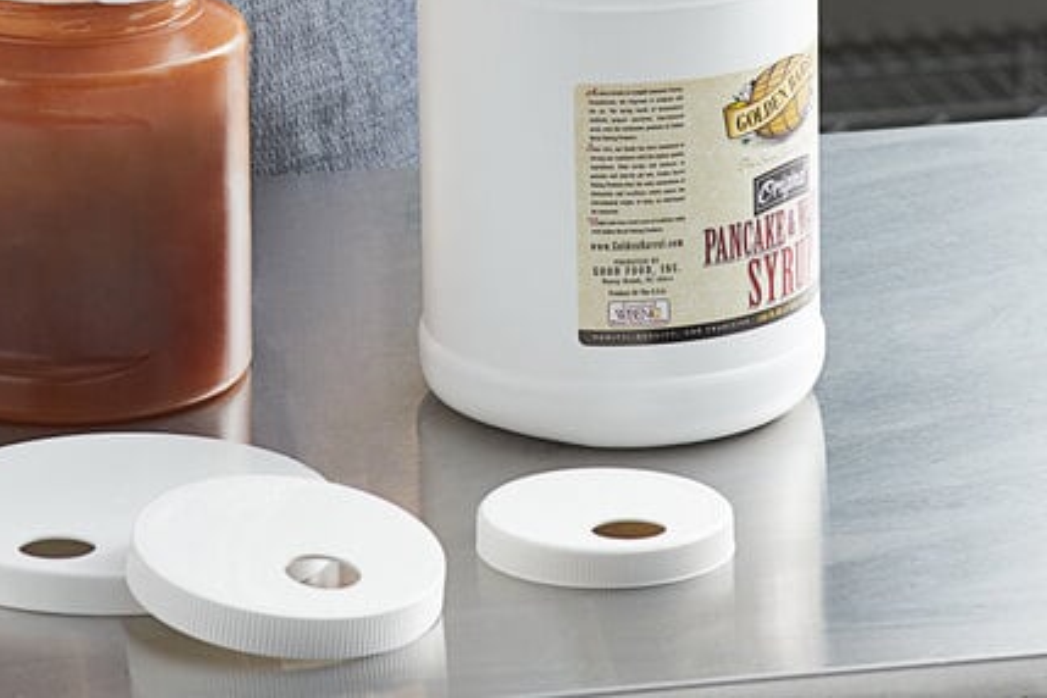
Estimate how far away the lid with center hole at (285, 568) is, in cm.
236.4
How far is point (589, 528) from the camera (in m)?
2.413
